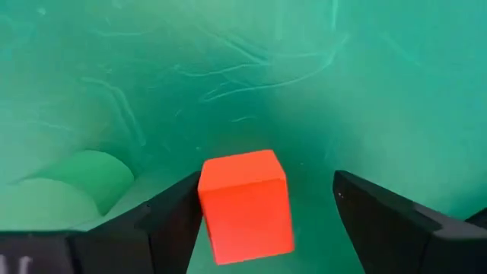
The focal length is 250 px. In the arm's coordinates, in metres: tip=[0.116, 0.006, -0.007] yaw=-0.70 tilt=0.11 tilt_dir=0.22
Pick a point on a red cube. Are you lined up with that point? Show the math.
Red cube: pixel (245, 204)
Spot straight below the gripper: (267, 179)
Offset right in the picture ≈ -0.012 m
Offset up in the picture ≈ 0.003 m
Picture right, in the arm's axes = (cos(yaw), sin(yaw)) = (cos(-0.70), sin(-0.70)) = (0.765, -0.644)
Picture up, in the arm's axes = (-sin(yaw), cos(yaw)) = (0.644, 0.765)
Move = offset right × picture right + offset up × picture up = -0.012 × (0.765, -0.644) + 0.003 × (0.644, 0.765) = (-0.007, 0.010) m
New position = tip + move = (0.116, 0.006) + (-0.007, 0.010) = (0.109, 0.016) m
Distance to move = √((-0.007)² + 0.010²) = 0.012 m
Lined up (within 0.02 m)? 0.012 < 0.02, so yes
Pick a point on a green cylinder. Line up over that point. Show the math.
Green cylinder: pixel (68, 189)
Spot straight below the gripper: (267, 179)
Offset right in the picture ≈ -0.066 m
Offset up in the picture ≈ 0.012 m, ignoring height (the point only appears below the landing spot because of the viewpoint)
Picture right, in the arm's axes = (cos(yaw), sin(yaw)) = (cos(-0.70), sin(-0.70)) = (0.765, -0.644)
Picture up, in the arm's axes = (-sin(yaw), cos(yaw)) = (0.644, 0.765)
Move = offset right × picture right + offset up × picture up = -0.066 × (0.765, -0.644) + 0.012 × (0.644, 0.765) = (-0.043, 0.052) m
New position = tip + move = (0.116, 0.006) + (-0.043, 0.052) = (0.073, 0.058) m
Distance to move = √((-0.043)² + 0.052²) = 0.067 m
Lined up already (within 0.02 m)? 0.067 ≥ 0.02, so no
